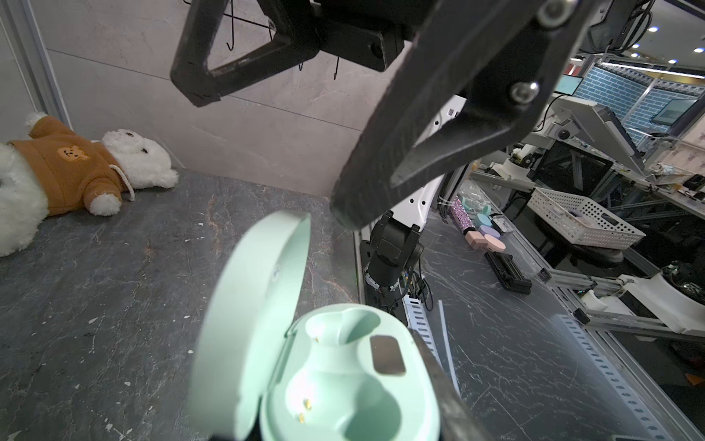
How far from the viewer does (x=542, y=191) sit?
3.571 feet

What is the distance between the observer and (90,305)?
332mm

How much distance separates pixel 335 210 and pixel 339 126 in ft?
2.039

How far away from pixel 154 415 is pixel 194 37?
0.354m

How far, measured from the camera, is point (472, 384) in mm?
383

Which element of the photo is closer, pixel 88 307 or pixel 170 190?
pixel 88 307

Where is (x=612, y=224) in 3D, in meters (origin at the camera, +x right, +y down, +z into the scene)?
(1.139, 0.066, 1.077)

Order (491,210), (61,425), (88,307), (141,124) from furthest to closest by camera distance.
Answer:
(491,210)
(141,124)
(88,307)
(61,425)

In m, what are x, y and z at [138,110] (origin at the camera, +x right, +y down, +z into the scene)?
(-0.522, -0.223, 0.601)

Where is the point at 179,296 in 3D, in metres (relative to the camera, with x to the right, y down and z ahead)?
(-0.261, 0.124, 0.372)

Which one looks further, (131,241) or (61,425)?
(131,241)

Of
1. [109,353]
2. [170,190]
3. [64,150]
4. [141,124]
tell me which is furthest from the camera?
[141,124]

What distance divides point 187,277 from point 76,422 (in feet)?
0.592

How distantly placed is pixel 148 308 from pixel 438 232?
64.4 centimetres

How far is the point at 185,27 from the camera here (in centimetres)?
9.7

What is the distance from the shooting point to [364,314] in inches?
3.00

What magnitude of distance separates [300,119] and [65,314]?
521 millimetres

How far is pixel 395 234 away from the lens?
15.83 inches

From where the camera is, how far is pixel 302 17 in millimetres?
129

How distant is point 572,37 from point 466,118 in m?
0.030

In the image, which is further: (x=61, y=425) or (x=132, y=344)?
(x=132, y=344)

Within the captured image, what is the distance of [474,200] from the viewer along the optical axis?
90.2 centimetres

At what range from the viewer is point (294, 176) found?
28.35 inches
